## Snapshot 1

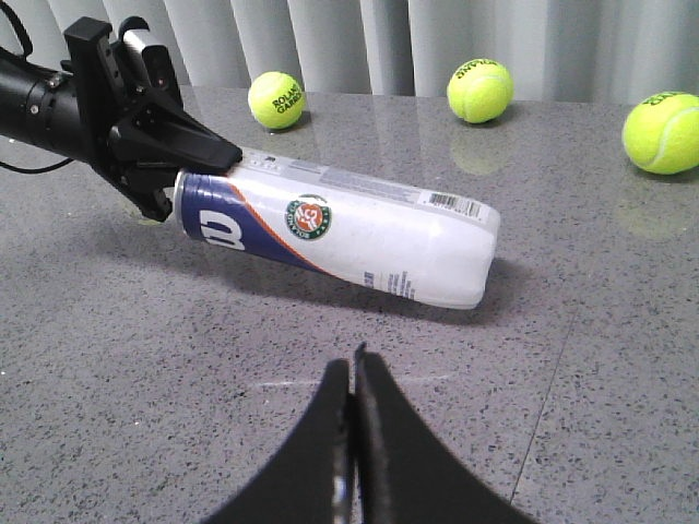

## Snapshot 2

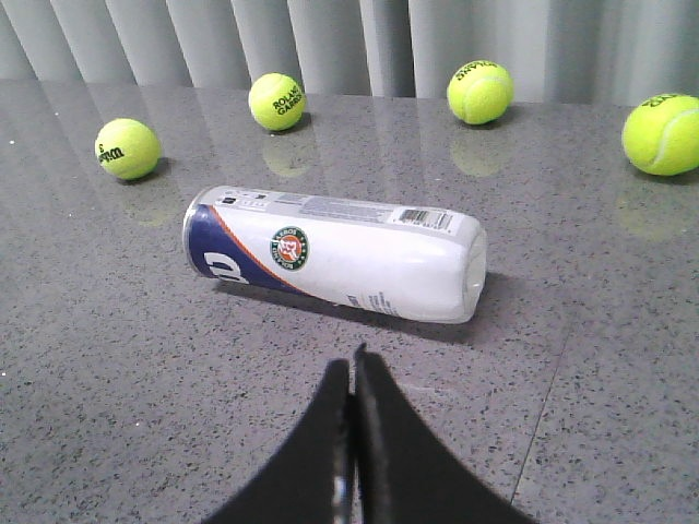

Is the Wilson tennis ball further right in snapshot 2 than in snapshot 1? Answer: no
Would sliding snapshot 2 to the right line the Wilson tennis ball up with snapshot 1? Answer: yes
